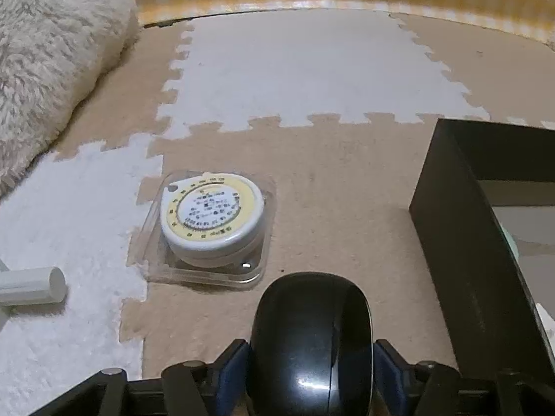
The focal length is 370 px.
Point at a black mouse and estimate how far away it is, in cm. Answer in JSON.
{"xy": [312, 356], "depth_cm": 12.8}
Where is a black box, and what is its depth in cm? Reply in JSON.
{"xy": [453, 217], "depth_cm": 16.4}
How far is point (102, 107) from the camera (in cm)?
28.4
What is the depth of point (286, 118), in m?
0.27
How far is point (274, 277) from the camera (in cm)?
19.4
